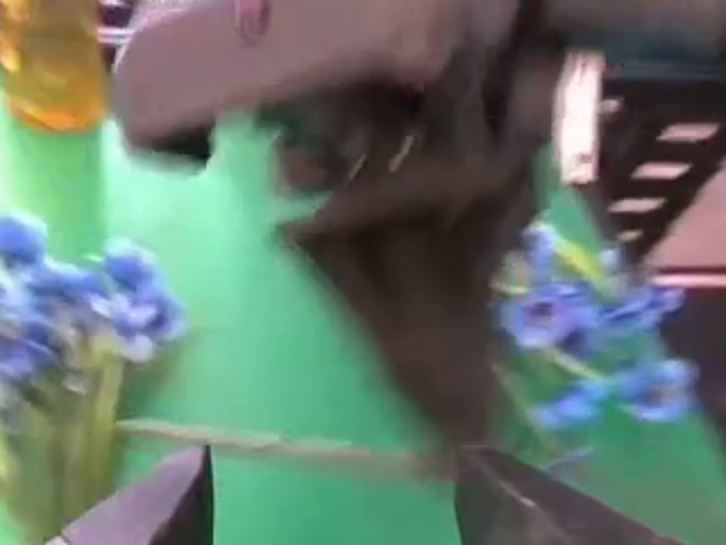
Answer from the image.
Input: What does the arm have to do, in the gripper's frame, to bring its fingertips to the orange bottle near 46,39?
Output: Left 14.1 centimeters / up 8.1 centimeters / forward 36.7 centimeters.
